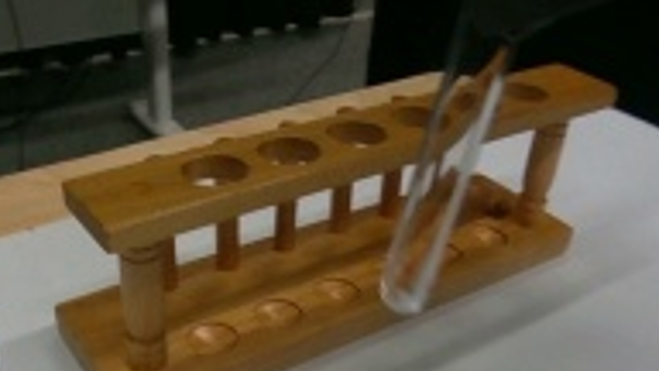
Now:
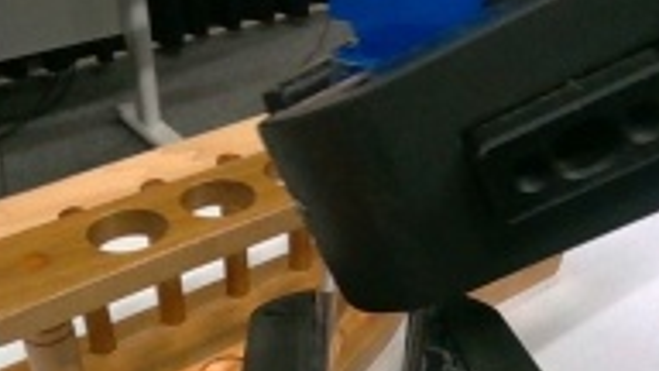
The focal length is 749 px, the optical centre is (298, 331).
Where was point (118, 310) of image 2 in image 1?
[182, 254]
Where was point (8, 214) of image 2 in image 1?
[62, 177]
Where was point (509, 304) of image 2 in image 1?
[520, 277]
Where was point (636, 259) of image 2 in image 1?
[636, 246]
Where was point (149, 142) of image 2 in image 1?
[159, 139]
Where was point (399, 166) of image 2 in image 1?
moved
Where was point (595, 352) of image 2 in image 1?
[597, 319]
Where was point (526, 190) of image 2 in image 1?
moved
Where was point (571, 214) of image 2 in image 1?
on the gripper
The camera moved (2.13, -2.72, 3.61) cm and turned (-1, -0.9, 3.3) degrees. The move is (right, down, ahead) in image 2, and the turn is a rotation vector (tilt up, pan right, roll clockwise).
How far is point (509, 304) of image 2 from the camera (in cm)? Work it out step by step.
Same point in image 1: (520, 277)
Lens distortion: small
Without the rotation = (520, 277) rotated by (1, 0.9, -3.3) degrees = (529, 250)
Shift in y = 250 - 304 = -54 px
Pixels from centre = 250 - 331 = -81 px
Depth = (focal length × move down - pixels from centre × move ahead) / shift = (749 × (-2.72) - (-81) × 3.61) / (-54) = (-2037.28 - (-292.41)) / (-54) = -1744.87 / (-54) = 32.3 cm
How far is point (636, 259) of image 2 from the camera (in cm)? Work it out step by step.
Same point in image 1: (636, 246)
Lens distortion: small
Without the rotation = (636, 246) rotated by (1, 0.9, -3.3) degrees = (645, 212)
Shift in y = 212 - 259 = -47 px
Pixels from centre = 212 - 331 = -119 px
Depth = (focal length × move down - pixels from centre × move ahead) / shift = (749 × (-2.72) - (-119) × 3.61) / (-47) = (-2037.28 - (-429.59)) / (-47) = -1607.69 / (-47) = 34.2 cm
